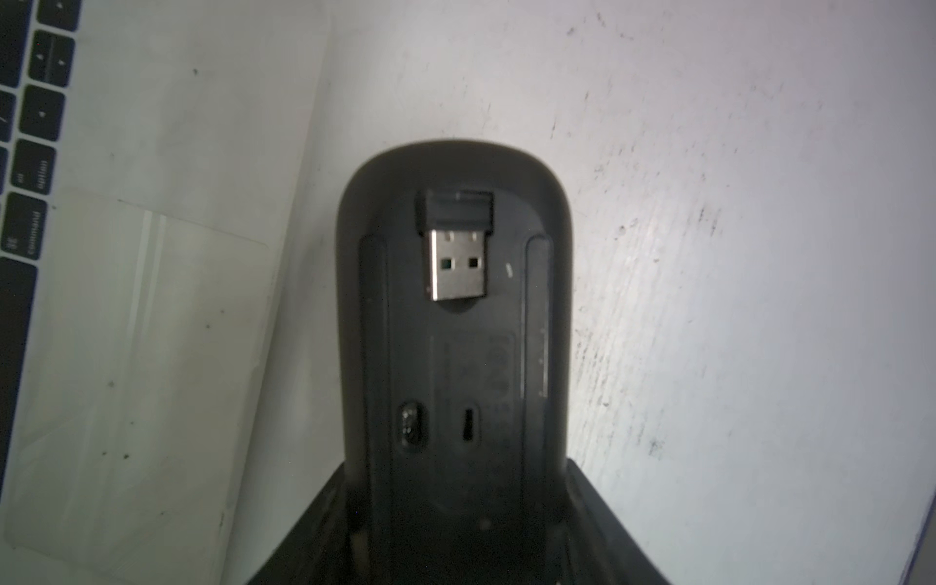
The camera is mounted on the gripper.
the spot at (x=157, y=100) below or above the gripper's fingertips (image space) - Above.
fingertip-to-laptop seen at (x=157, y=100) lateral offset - Left: 4.3 in.
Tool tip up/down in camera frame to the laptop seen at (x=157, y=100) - Up.
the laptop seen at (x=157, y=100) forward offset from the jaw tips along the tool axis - 2.8 in.
